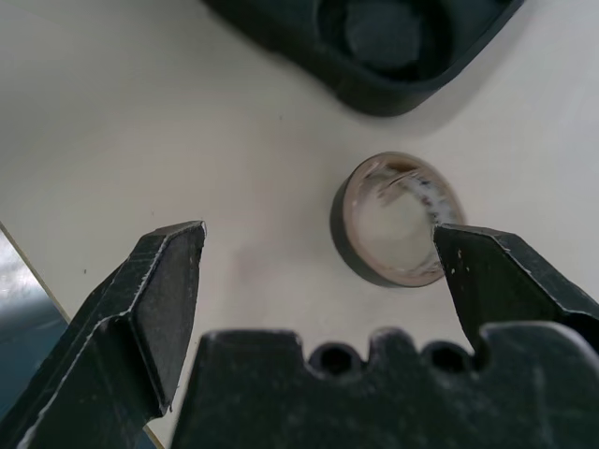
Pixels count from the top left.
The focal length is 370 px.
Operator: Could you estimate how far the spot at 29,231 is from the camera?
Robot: I'd estimate 12.8 cm.
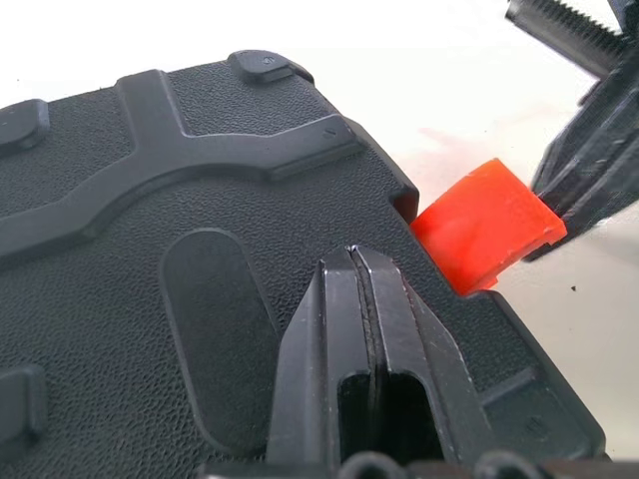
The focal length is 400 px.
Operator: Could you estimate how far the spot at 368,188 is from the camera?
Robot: I'd estimate 12.2 cm.
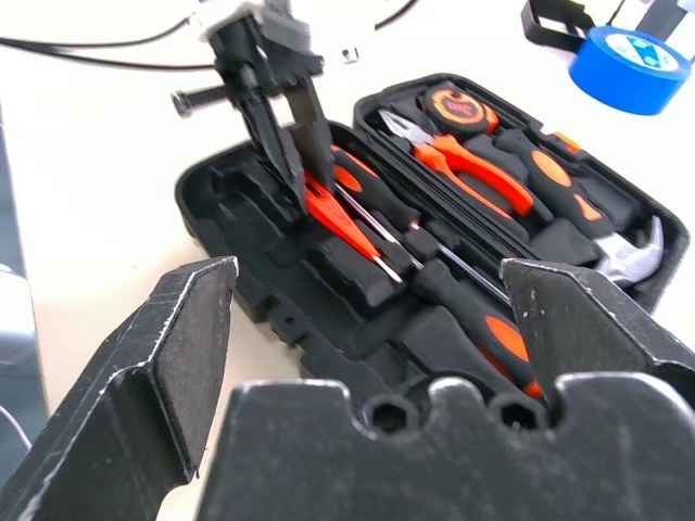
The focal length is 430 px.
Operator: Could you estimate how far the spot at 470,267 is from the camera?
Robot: I'd estimate 26.3 cm.
